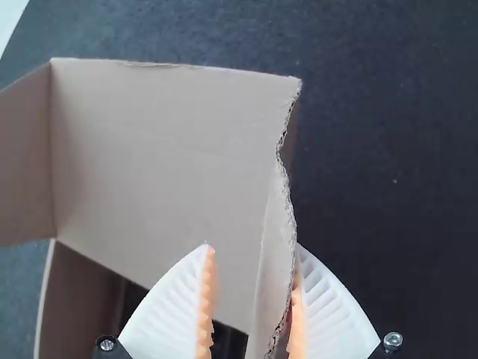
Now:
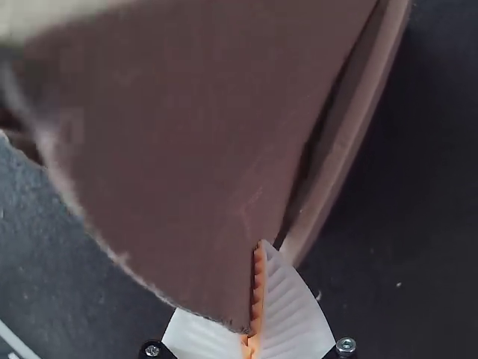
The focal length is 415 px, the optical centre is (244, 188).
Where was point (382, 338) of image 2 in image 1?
out of view
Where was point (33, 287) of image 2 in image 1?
out of view
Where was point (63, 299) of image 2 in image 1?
out of view
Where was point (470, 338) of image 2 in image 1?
out of view
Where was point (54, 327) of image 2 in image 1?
out of view
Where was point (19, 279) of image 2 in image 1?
out of view
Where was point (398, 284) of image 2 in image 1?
out of view
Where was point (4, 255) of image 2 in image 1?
out of view
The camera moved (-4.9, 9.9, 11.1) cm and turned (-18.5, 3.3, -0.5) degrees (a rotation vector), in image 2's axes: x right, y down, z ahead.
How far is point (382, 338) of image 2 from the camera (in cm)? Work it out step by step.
Match in image 1: out of view, so can't triangulate
Depth: about 20.4 cm
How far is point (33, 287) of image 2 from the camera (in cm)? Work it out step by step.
Match in image 1: out of view, so can't triangulate
Depth: about 29.3 cm
